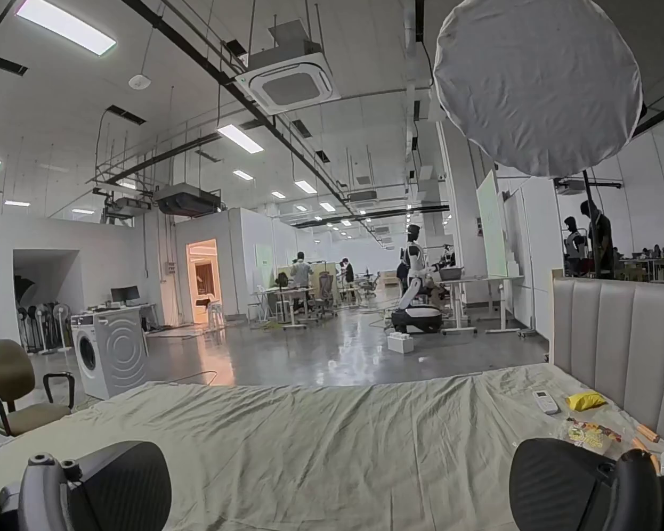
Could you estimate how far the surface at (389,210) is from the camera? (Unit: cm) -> 784.9
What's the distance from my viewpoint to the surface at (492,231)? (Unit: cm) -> 391.9
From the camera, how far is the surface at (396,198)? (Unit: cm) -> 798.4
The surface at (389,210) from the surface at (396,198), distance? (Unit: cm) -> 46.2
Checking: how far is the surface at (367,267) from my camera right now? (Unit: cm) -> 769.5
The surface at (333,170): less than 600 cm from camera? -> No.
